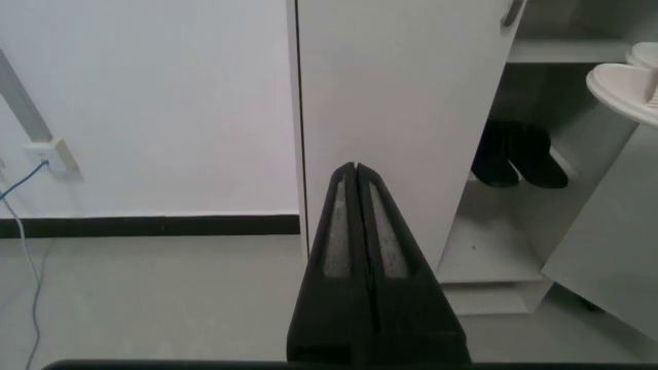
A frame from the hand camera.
* **the point at 541,284 camera depth:** 25.4 inches.
* **direct distance the point at 541,284–the point at 622,312:** 4.8 inches.
* **depth to the point at 140,117:** 26.0 inches.
* **closer one (the point at 120,279, the point at 612,133):** The point at 612,133.
